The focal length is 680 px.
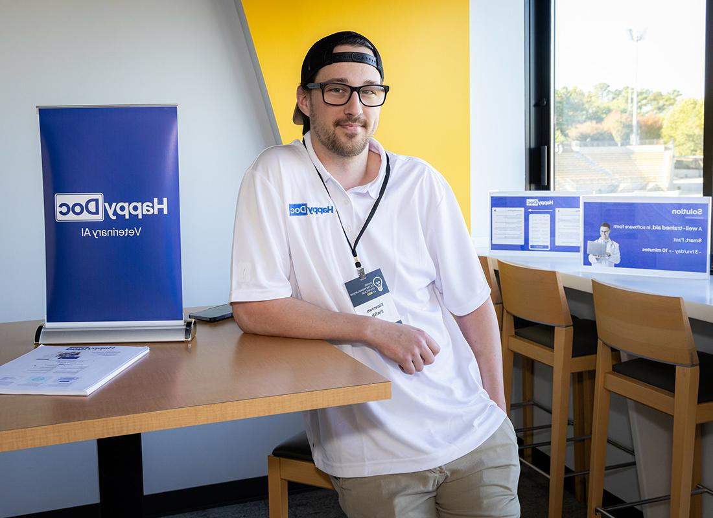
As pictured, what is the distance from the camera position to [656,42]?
317 cm

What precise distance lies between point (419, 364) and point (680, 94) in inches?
89.5

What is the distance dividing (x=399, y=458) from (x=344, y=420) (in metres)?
0.15

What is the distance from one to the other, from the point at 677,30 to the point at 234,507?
298cm

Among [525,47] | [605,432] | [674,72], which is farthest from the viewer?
[525,47]

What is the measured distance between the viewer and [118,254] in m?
1.50

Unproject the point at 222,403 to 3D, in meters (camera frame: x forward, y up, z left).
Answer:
(1.09, -0.23, 0.22)

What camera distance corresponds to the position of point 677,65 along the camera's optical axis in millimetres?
3061

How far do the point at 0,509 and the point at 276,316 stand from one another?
84.0 inches

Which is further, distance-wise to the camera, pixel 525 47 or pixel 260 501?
pixel 525 47

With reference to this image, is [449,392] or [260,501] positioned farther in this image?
[260,501]

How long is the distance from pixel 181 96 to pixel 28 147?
689mm

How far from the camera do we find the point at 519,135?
3920 mm

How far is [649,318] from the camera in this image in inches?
82.0

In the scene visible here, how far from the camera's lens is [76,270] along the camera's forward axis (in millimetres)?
1501

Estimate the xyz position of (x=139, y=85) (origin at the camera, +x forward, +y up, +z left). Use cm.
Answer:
(302, 77, 97)

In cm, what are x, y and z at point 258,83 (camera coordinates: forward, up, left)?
(319, 83, 46)

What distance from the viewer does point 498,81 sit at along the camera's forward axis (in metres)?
3.84

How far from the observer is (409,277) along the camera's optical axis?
5.62ft

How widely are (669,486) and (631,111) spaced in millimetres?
1818

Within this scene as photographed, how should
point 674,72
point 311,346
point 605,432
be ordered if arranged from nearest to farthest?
point 311,346, point 605,432, point 674,72

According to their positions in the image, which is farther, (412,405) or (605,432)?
(605,432)

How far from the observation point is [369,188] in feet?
5.62
